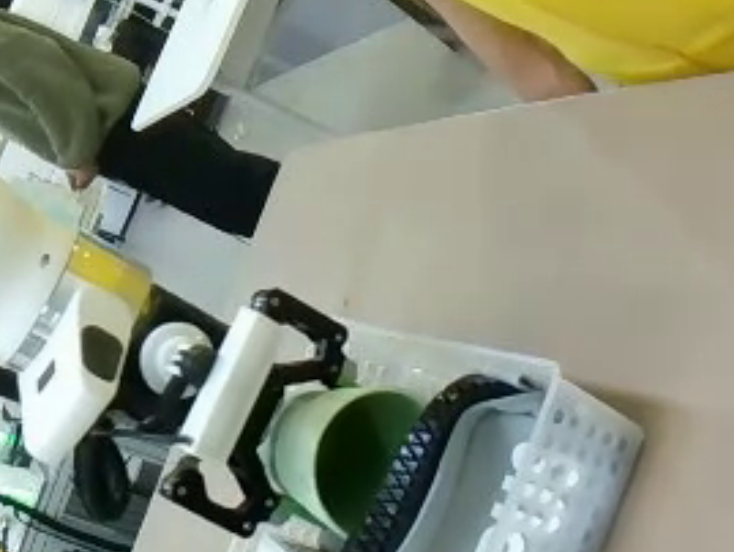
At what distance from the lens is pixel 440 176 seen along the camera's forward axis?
0.651 meters

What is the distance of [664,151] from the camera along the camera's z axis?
466 mm

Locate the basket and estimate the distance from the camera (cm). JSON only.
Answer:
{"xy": [566, 498], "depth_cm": 40.2}

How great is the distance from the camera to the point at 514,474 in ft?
1.241

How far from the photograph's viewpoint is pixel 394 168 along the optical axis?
715 mm

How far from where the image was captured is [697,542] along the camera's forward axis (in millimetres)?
375

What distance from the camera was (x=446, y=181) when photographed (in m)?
0.640

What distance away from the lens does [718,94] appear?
0.439m

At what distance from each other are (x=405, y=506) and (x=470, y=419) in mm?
44

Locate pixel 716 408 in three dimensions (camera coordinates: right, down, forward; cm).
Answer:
(14.4, 5.1, 39.0)

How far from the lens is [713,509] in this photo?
0.373 metres

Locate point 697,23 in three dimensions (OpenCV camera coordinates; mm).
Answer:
(148, -112, 417)

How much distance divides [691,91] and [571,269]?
0.110 meters
